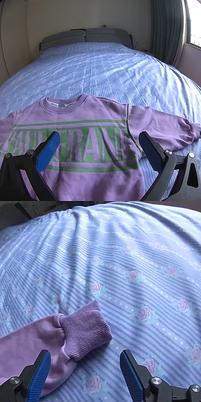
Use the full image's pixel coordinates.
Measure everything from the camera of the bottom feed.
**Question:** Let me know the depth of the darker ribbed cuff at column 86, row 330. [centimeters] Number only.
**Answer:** 16.7

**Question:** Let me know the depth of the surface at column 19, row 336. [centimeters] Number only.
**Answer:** 20.8

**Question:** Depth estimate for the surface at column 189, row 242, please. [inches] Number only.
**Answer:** 9.9

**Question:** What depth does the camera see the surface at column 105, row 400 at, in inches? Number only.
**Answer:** 5.1

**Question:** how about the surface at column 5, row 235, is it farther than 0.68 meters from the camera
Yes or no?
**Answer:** Yes

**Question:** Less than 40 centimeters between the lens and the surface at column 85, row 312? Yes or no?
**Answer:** Yes

